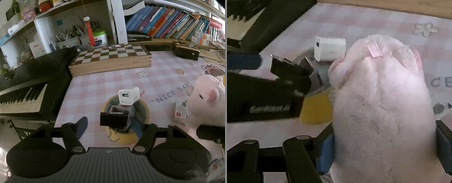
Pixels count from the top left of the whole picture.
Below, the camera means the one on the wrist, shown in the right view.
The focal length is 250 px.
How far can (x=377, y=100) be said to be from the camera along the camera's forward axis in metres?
0.110

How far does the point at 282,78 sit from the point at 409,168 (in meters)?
0.189

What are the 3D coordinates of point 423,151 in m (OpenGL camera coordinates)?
(0.038, -0.029, -0.109)

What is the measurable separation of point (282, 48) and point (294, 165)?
0.345 meters

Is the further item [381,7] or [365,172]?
[381,7]

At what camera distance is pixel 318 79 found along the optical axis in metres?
0.265

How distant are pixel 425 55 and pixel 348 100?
22.6 centimetres

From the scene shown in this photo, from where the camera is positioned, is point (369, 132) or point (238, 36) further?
point (238, 36)

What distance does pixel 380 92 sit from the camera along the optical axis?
0.360 ft

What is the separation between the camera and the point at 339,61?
0.127m

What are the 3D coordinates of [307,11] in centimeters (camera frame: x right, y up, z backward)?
(-6.7, 15.7, -47.5)

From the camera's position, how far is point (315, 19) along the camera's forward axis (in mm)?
444

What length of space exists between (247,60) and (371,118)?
0.179m

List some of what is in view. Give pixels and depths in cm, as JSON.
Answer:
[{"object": "pink plush pig", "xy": [382, 102], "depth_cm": 10.9}]

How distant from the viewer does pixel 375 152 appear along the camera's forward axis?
0.109m

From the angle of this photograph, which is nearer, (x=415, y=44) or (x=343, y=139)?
(x=343, y=139)

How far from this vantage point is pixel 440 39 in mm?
323

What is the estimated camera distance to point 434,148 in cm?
11.1
